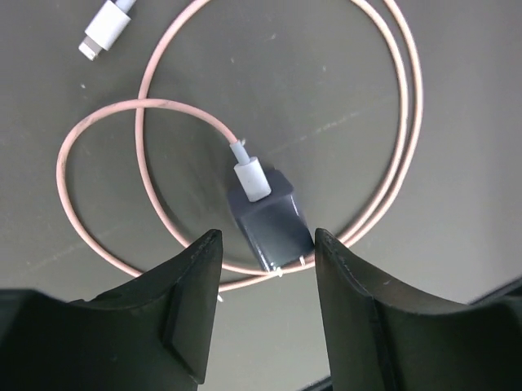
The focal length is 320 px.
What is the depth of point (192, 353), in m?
0.096
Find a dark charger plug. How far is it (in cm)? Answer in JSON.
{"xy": [271, 226], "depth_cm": 13.3}
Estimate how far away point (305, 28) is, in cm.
12.9
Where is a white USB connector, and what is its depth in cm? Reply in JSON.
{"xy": [254, 178], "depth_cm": 12.8}
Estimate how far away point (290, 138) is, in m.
0.148
